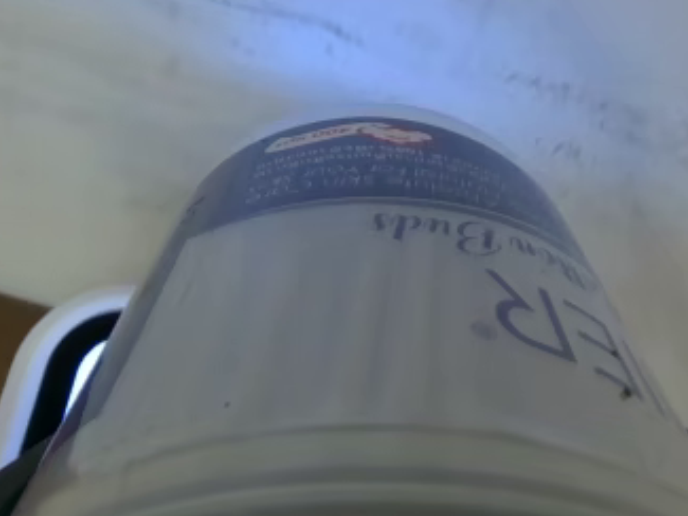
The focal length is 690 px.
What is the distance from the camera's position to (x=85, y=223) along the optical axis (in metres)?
0.219

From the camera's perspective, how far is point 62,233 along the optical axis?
22.4cm

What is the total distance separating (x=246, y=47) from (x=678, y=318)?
158mm

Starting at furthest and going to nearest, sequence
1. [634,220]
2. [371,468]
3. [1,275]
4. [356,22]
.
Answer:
1. [1,275]
2. [634,220]
3. [356,22]
4. [371,468]

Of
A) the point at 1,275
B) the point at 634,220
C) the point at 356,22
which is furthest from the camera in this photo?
the point at 1,275

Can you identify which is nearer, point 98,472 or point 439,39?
point 98,472

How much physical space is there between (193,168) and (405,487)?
161 millimetres

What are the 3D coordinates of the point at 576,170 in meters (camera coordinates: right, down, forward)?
(0.063, -0.024, 0.183)

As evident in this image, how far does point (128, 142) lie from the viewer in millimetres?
194

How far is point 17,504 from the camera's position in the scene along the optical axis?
0.077 metres

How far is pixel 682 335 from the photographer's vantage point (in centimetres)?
22.4

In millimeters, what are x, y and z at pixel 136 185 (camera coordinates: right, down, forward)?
(-61, -22, 205)

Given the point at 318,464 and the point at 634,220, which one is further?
the point at 634,220

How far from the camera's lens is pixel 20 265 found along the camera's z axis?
23.7 cm

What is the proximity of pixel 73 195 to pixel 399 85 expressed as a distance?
0.352 feet

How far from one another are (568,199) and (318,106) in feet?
0.242

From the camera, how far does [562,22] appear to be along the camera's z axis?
0.509 ft

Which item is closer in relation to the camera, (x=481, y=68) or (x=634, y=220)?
(x=481, y=68)

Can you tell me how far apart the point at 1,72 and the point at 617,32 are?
6.16 inches

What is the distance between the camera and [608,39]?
0.514 feet

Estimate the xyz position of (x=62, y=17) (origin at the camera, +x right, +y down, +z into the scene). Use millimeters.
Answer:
(-69, -60, 170)

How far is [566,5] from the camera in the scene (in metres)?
0.152

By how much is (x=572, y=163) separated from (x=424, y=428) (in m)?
0.144
